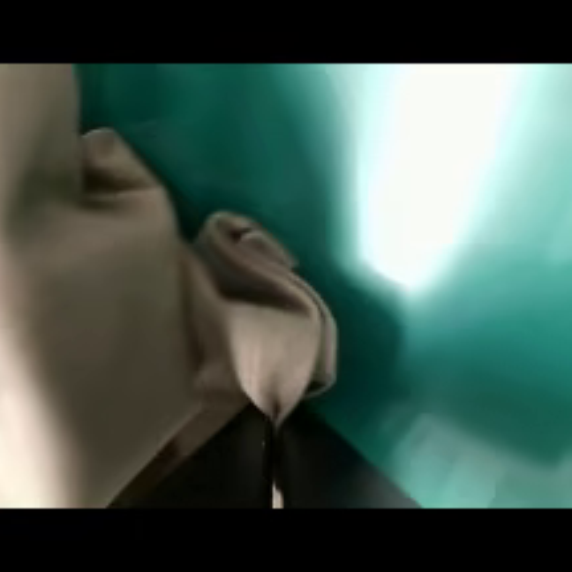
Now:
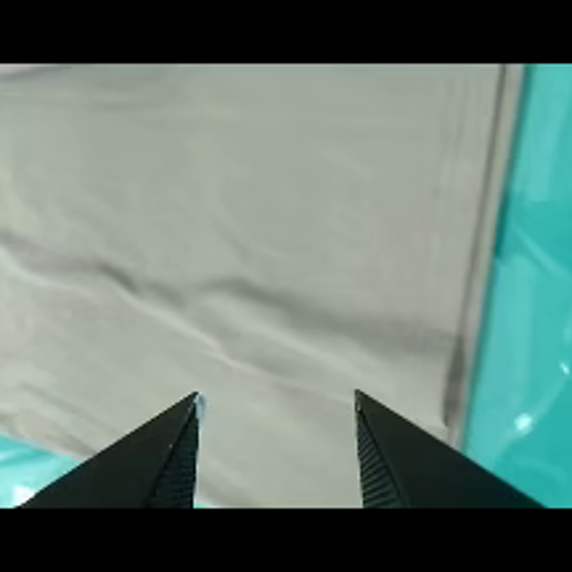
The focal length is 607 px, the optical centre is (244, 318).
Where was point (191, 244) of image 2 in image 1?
out of view
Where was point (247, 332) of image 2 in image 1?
out of view
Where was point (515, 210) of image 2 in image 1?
out of view
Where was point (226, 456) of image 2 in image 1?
out of view
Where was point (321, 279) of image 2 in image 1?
out of view
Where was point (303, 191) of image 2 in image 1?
out of view
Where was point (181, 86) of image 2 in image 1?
out of view
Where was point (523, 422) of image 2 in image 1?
out of view
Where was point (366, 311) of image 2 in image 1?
out of view
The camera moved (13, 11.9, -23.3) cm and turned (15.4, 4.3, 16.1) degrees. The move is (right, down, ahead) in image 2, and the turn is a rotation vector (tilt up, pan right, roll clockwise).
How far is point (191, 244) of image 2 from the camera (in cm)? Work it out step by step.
Match in image 1: out of view, so can't triangulate
Depth by eye ~ 36.2 cm
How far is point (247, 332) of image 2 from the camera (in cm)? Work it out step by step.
Match in image 1: out of view, so can't triangulate
Depth by eye ~ 36.3 cm
